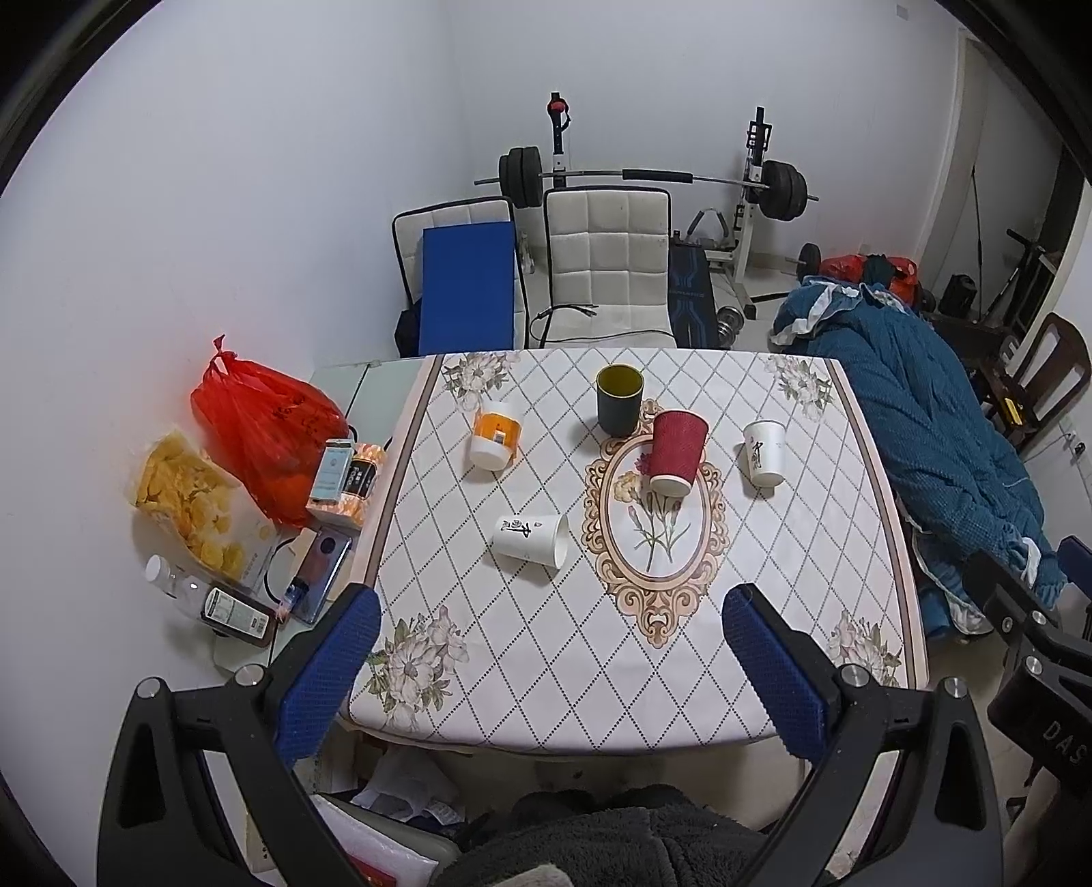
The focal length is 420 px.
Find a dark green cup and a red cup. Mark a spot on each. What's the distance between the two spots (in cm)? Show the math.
Dark green cup: pixel (620, 400), depth ≈ 58.4 cm
Red cup: pixel (676, 452), depth ≈ 56.4 cm
Gap across the image ≈ 10.7 cm
Depth gap = 58.4 - 56.4 = 2.0 cm
Distance = √(gap across the image² + depth gap²) = √(10.7² + 2.0²) = 10.9 cm
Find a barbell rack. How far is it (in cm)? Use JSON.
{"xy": [656, 175], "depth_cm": 156.3}
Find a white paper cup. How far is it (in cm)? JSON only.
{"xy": [763, 452], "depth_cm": 56.2}
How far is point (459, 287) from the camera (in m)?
1.16
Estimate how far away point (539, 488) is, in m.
0.62
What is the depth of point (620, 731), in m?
0.42
